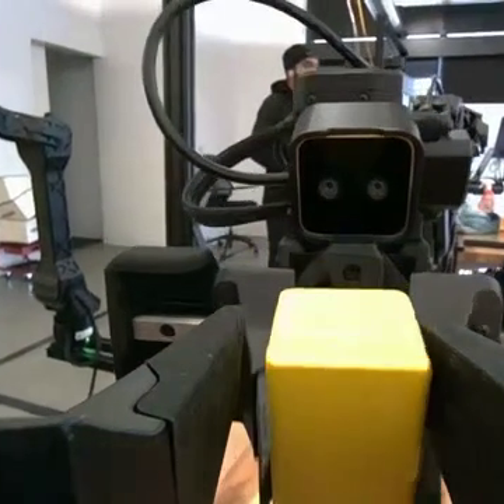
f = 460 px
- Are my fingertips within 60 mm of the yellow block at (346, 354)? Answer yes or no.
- Yes.
